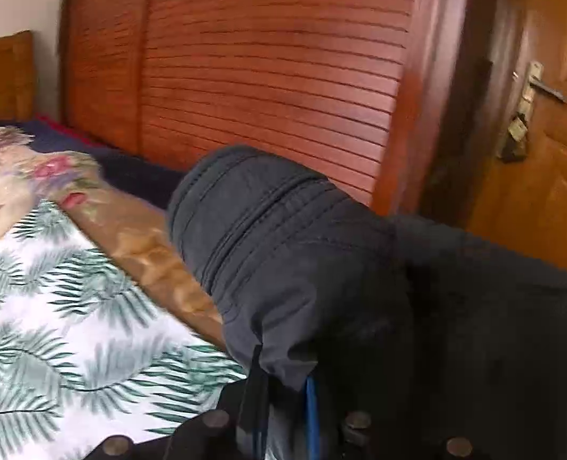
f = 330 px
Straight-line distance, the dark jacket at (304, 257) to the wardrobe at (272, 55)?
477 millimeters
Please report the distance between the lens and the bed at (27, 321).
282 millimeters
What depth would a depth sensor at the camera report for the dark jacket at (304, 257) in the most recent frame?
119 millimeters
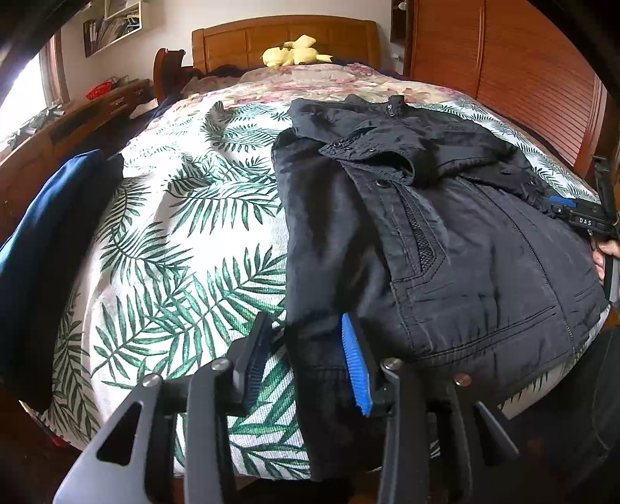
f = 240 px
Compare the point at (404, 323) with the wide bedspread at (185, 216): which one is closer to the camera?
the point at (404, 323)
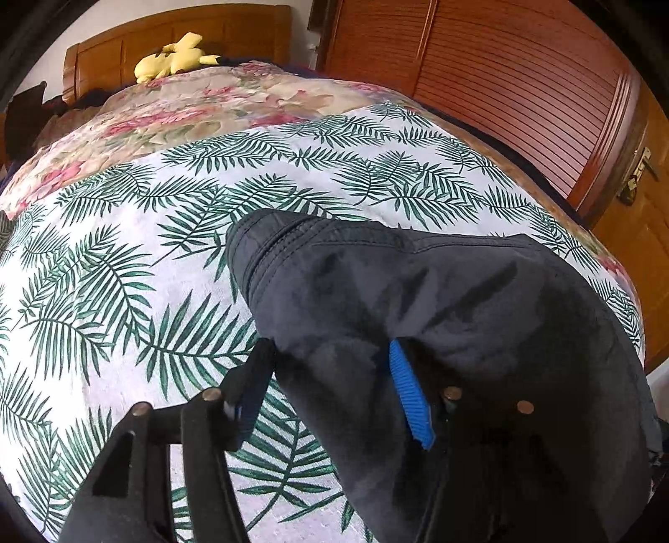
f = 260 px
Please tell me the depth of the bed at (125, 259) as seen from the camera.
173 millimeters
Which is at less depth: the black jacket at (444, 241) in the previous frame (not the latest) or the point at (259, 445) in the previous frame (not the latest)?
the point at (259, 445) in the previous frame (not the latest)
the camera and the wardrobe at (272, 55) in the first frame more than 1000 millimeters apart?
no
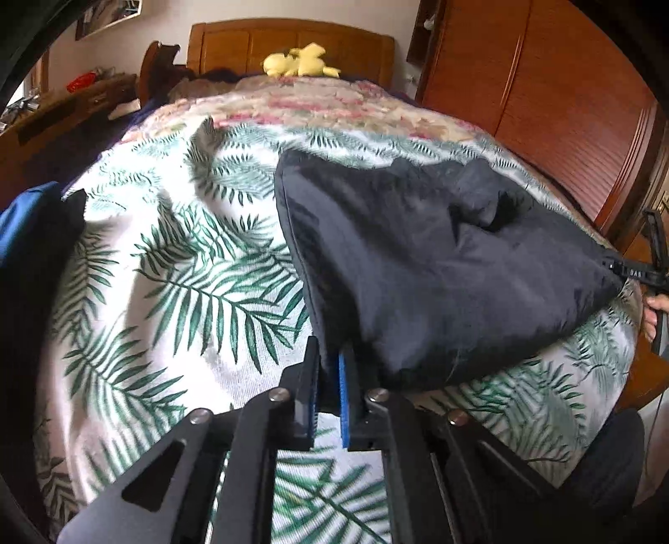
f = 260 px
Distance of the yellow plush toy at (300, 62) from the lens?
1125 millimeters
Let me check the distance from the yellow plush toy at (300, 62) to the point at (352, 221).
1597 millimeters
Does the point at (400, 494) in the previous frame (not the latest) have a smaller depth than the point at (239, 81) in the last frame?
yes
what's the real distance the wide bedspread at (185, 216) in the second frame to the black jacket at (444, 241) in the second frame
224 millimeters
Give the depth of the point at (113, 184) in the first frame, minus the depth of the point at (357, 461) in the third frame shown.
415 millimeters
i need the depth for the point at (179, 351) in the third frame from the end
116 millimeters
